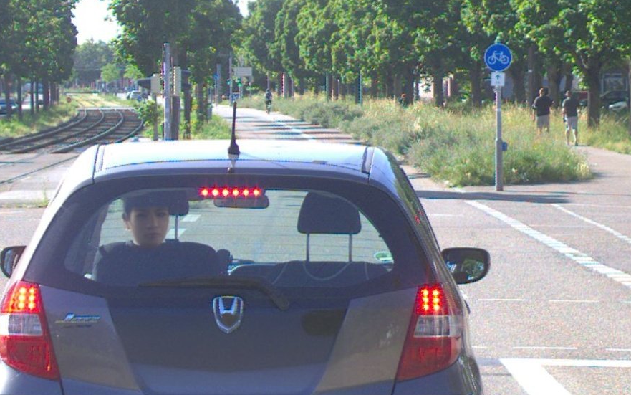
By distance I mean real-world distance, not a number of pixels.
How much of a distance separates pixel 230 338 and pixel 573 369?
9251 mm

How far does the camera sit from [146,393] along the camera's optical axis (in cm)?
766

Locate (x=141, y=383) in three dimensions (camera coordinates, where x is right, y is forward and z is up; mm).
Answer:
(-541, 7641, -572)

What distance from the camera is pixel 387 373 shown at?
7.66 m

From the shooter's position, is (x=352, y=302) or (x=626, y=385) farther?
(x=626, y=385)

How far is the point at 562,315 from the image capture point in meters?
21.6

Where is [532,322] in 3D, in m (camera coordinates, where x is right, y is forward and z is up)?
(1.84, 20.79, -1.06)

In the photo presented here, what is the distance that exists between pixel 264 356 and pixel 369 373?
33 cm

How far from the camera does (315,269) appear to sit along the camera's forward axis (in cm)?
916

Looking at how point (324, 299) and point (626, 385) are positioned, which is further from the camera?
point (626, 385)

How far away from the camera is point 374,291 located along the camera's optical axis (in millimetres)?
9104

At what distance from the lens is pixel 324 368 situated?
7733mm

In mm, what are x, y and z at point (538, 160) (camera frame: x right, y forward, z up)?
(5132, 56299, 840)

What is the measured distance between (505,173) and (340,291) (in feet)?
155

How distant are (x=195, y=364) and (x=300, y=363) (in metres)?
0.33

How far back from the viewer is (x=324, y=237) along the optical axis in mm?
7628

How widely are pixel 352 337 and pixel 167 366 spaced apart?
598mm

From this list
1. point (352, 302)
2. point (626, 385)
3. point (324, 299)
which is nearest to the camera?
point (352, 302)

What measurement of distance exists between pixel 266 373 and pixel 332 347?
246 millimetres

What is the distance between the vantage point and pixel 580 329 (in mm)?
20084

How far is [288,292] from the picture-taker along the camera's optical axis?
9.11 metres

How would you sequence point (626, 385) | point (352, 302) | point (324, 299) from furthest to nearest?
1. point (626, 385)
2. point (324, 299)
3. point (352, 302)
